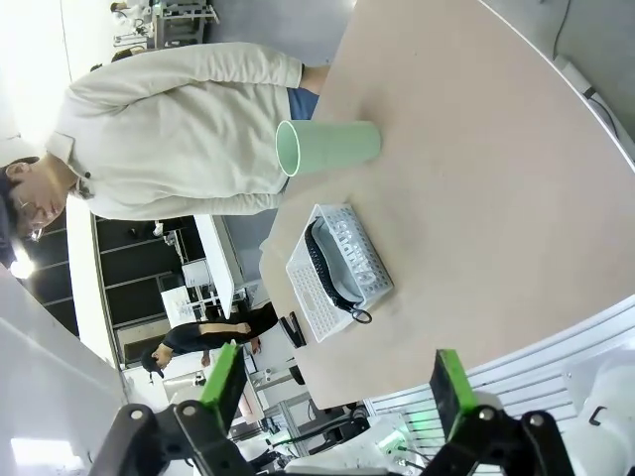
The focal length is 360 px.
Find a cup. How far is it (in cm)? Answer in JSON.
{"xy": [327, 148], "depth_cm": 48.6}
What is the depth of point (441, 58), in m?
0.407
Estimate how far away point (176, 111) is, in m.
0.716
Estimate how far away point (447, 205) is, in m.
0.465
